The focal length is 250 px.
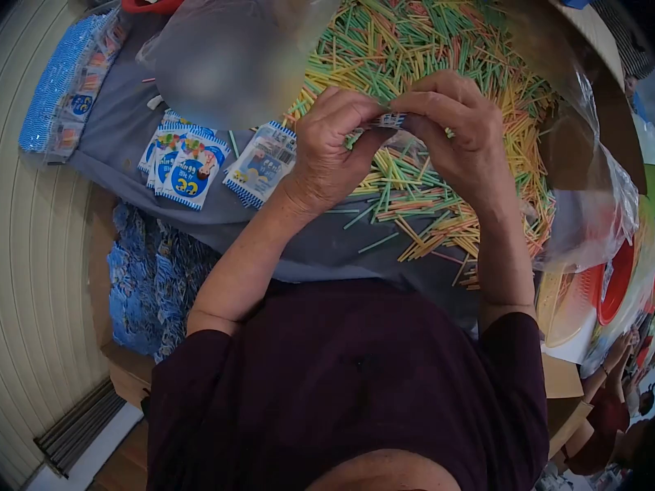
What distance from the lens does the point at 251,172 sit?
316 mm

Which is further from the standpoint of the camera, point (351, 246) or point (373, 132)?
point (351, 246)

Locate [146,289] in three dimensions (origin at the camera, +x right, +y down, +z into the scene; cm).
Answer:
(-53.4, 13.0, 60.1)

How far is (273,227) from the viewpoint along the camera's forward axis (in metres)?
0.24

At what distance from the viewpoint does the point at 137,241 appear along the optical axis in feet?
1.87

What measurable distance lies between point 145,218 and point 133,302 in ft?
0.89

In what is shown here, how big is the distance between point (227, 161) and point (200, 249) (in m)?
0.26

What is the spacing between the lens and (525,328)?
0.21m

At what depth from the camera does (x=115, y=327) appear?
1.978 feet

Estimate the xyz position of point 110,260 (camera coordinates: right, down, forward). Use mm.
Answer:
(-656, 43, 555)

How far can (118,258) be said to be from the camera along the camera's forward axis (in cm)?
56.9

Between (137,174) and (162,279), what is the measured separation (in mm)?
301

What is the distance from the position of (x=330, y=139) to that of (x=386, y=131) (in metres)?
0.07

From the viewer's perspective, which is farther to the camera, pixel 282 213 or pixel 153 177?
pixel 153 177

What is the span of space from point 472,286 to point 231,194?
400 millimetres

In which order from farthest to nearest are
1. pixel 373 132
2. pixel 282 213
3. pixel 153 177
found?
pixel 153 177 → pixel 282 213 → pixel 373 132

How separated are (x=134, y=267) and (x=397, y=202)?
73.0cm

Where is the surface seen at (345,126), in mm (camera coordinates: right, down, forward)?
(15, -95, 185)

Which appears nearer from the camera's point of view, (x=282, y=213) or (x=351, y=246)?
(x=282, y=213)

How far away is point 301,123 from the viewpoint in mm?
196

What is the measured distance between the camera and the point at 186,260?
518mm

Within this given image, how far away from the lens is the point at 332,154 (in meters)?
0.20

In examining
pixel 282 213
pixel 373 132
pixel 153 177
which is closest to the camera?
pixel 373 132
